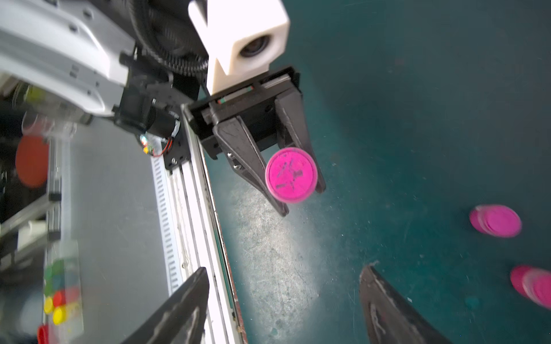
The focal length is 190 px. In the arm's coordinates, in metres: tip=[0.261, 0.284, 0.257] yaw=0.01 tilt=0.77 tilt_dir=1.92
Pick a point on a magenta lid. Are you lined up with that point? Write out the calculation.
Magenta lid: at (291, 170)
Going straight down, the gripper lands at: (328, 239)
Error right in the image: about 0.003 m
Error up in the image: about 0.054 m
Image right, in the arm's axes = (cos(yaw), sin(yaw)) = (cos(0.01), sin(0.01)) = (1.000, 0.010)
Image up, in the arm's axes = (-sin(yaw), cos(yaw)) = (-0.010, 1.000)
Move = error right * image right + error up * image up = 0.003 * (1.000, 0.010) + 0.054 * (-0.010, 1.000) = (0.002, 0.054) m
Goal = tip + move = (0.261, 0.284) + (0.002, 0.054) = (0.263, 0.338) m
Distance to move = sqrt(0.002^2 + 0.054^2) = 0.054 m
Lined up (within 0.02 m)? 0.054 >= 0.02, so no
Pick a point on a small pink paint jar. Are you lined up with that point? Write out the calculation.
Small pink paint jar: at (494, 219)
Going straight down, the gripper lands at: (328, 239)
Error right in the image: about 0.200 m
Error up in the image: about 0.029 m
Image right, in the arm's axes = (cos(yaw), sin(yaw)) = (cos(0.01), sin(0.01)) = (1.000, 0.010)
Image up, in the arm's axes = (-sin(yaw), cos(yaw)) = (-0.010, 1.000)
Move = error right * image right + error up * image up = 0.200 * (1.000, 0.010) + 0.029 * (-0.010, 1.000) = (0.200, 0.031) m
Goal = tip + move = (0.261, 0.284) + (0.200, 0.031) = (0.461, 0.315) m
Distance to move = sqrt(0.200^2 + 0.031^2) = 0.202 m
Lined up (within 0.02 m)? 0.202 >= 0.02, so no
